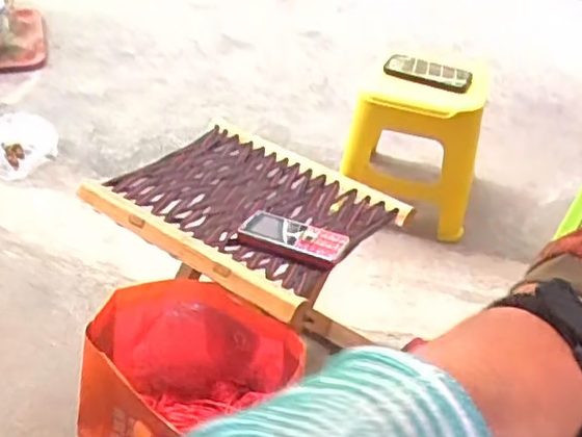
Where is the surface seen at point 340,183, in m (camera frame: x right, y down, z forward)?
(0.064, -0.045, 0.851)

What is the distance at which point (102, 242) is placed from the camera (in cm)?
115.1

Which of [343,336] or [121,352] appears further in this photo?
[343,336]

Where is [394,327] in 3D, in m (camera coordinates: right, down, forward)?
(0.169, 0.177, 1.063)

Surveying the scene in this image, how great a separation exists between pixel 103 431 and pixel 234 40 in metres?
1.497

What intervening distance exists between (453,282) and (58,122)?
951mm

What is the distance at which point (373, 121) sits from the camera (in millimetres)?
1198

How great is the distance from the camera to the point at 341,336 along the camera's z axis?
1001mm

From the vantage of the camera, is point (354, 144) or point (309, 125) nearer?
point (354, 144)

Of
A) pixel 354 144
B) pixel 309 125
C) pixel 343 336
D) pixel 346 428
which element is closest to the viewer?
pixel 346 428

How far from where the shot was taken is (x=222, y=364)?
79.7 centimetres

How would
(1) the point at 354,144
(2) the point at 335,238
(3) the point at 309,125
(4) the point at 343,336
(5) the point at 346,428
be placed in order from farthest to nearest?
(3) the point at 309,125 → (1) the point at 354,144 → (4) the point at 343,336 → (2) the point at 335,238 → (5) the point at 346,428

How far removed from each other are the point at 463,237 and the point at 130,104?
0.856 m

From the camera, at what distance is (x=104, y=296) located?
1083 millimetres

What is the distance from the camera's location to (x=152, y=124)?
60.34 inches

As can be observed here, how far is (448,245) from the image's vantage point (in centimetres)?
127.1

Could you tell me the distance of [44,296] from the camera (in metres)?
1.075

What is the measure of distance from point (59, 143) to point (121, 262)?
45.8cm

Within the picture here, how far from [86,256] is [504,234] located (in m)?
0.806

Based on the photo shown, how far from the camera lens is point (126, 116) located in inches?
61.53

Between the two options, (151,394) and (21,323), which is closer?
(151,394)

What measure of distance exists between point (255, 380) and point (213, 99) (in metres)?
1.006

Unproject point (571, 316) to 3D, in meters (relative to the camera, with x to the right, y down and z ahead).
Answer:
(0.112, 0.039, 0.260)
